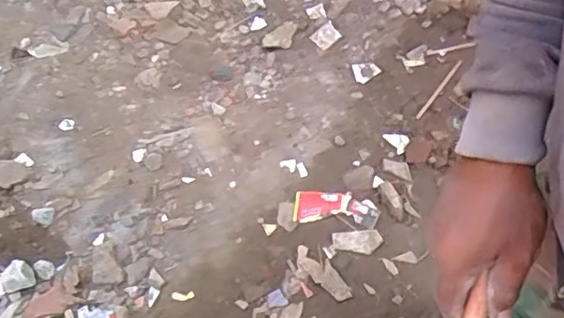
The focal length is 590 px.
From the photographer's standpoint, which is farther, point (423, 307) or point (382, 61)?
point (382, 61)

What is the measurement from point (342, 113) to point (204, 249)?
1.759ft

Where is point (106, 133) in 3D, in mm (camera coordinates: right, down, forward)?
(-500, -72, 1697)

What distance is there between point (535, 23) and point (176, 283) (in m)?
1.166

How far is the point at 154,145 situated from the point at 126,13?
1.825ft

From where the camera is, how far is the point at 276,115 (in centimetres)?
168.7

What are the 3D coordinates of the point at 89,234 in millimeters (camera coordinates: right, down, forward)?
(-492, 192, 1526)

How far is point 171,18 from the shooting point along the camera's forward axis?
192.9cm

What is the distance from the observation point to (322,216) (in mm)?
1472

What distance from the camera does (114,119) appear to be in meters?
1.726

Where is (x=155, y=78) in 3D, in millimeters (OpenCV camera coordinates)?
(-383, -243, 1793)

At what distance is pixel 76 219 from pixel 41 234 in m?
0.093

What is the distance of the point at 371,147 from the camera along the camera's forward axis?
158.9 cm

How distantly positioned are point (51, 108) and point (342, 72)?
0.864 metres

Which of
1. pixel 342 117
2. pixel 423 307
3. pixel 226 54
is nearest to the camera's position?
pixel 423 307

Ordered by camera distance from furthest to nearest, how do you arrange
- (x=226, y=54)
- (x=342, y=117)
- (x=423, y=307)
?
(x=226, y=54)
(x=342, y=117)
(x=423, y=307)

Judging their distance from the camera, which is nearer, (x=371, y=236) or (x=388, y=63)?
(x=371, y=236)

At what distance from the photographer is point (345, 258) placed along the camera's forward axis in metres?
1.416

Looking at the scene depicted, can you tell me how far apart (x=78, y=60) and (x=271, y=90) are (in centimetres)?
62.4

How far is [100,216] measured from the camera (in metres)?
1.557

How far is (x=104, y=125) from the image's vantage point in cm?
171.2

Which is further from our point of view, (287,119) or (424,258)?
(287,119)

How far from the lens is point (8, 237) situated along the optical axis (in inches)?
60.68
